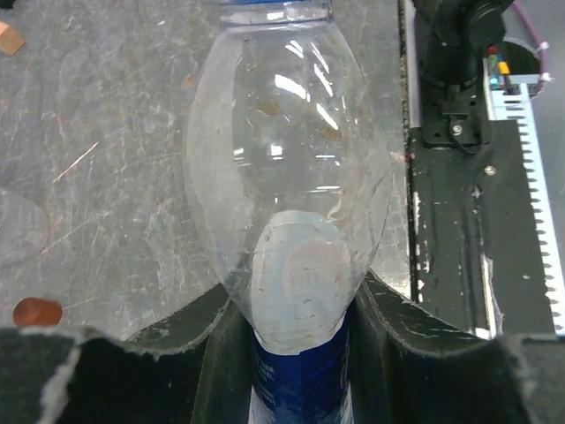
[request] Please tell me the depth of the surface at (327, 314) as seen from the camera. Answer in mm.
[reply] 92
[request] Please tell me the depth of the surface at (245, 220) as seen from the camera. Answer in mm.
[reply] 90
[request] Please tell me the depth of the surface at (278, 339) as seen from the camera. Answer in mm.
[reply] 92
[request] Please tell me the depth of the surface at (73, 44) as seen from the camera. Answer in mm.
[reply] 561
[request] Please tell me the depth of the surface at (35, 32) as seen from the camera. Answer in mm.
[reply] 587
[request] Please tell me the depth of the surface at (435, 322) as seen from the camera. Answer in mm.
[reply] 81
